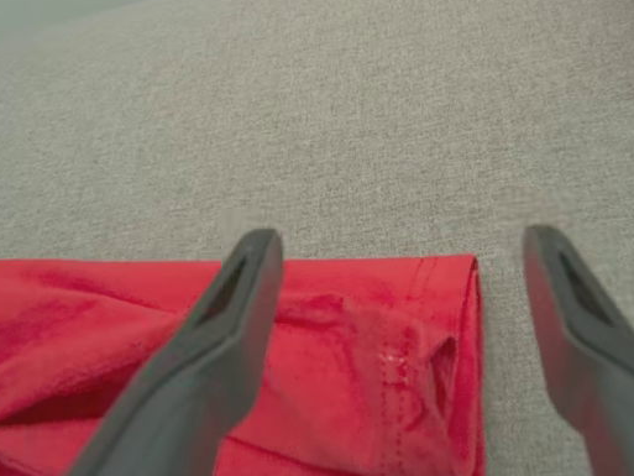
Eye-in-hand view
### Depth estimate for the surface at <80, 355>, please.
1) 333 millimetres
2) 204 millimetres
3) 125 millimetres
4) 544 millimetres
2) 204 millimetres

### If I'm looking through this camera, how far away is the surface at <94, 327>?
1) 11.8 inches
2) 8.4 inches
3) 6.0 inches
2) 8.4 inches

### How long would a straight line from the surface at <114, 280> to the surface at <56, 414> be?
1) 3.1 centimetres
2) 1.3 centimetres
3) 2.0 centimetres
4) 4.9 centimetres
4) 4.9 centimetres

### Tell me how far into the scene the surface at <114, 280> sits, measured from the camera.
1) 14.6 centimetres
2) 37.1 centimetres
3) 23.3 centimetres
3) 23.3 centimetres

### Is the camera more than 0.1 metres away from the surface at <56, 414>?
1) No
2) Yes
2) Yes

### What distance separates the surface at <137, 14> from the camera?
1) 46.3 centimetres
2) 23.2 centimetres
1) 46.3 centimetres

